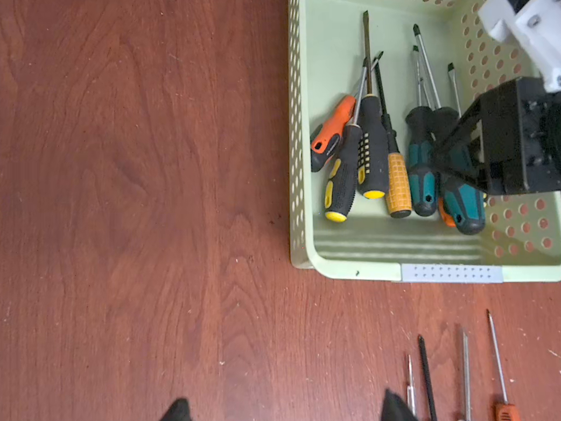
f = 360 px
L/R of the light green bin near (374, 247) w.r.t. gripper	right
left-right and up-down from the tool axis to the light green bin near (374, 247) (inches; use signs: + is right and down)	3, 4
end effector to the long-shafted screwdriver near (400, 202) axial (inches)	9
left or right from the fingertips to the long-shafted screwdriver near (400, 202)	right
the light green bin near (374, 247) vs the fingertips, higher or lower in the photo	higher
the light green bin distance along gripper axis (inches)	8
